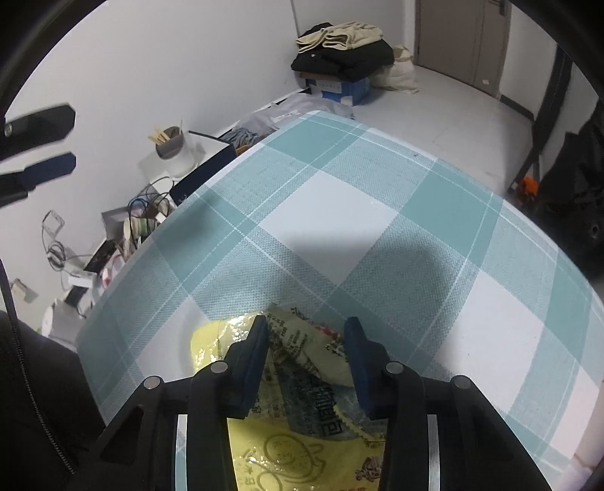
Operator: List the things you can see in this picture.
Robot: Gripper fingers, shiny wrappers, a checked cloth, a cup-like holder with sticks in it, cables, a pile of folded fabric on a blue box, and a door.
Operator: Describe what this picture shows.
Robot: A dark two-fingered gripper is over some crumpled yellow and printed wrappers on a teal-and-white checked surface, with a cluttered room and a closed door behind.
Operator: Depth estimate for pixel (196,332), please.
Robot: 124 millimetres
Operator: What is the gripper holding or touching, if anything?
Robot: A crumpled plastic wrapper, it seems
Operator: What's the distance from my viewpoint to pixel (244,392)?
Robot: 68 millimetres
